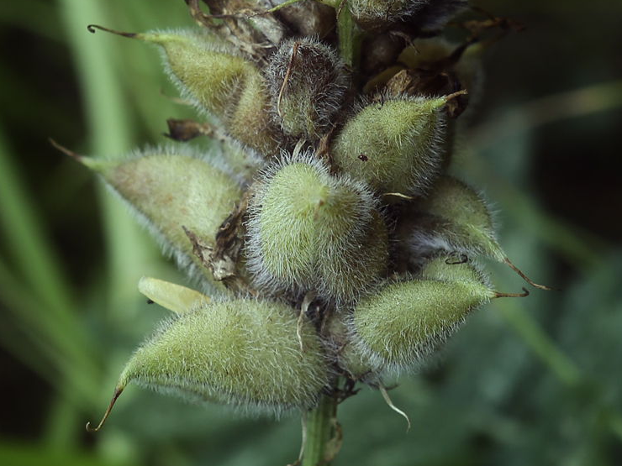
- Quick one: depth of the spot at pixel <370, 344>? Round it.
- 9 centimetres
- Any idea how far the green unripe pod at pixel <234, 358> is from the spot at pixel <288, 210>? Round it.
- 1 centimetre
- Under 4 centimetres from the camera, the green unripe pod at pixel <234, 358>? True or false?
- false
